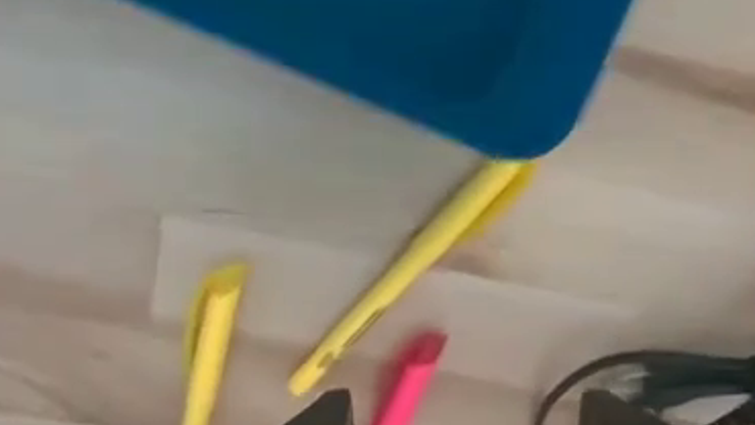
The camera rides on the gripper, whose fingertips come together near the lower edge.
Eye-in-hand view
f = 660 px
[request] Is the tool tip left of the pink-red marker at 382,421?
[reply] Nope.
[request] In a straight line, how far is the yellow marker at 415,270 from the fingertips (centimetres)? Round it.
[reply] Something like 14 centimetres.
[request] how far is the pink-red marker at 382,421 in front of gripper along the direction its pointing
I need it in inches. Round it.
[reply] Approximately 5 inches.
